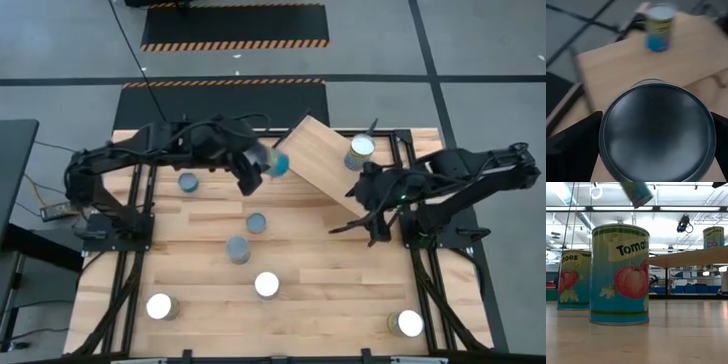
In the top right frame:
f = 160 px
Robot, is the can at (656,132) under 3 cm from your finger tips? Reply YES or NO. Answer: YES.
